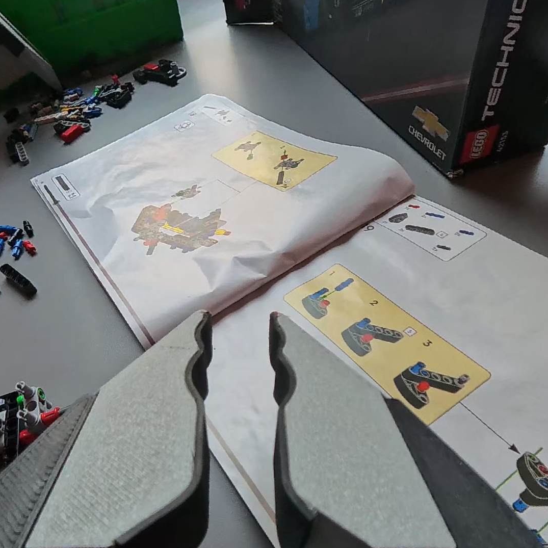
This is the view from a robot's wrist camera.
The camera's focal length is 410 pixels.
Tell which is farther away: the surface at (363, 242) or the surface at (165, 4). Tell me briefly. Farther: the surface at (165, 4)
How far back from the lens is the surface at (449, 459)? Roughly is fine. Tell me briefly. I'd estimate 8 cm.
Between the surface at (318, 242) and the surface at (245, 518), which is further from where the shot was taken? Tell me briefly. Probably the surface at (318, 242).
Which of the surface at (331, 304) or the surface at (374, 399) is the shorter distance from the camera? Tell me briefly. The surface at (374, 399), I think.
